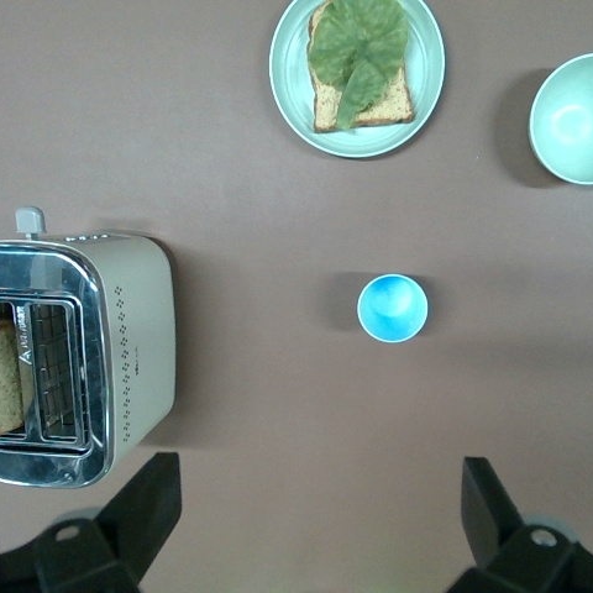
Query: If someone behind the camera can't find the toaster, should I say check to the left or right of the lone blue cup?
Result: left
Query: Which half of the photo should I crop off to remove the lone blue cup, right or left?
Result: right
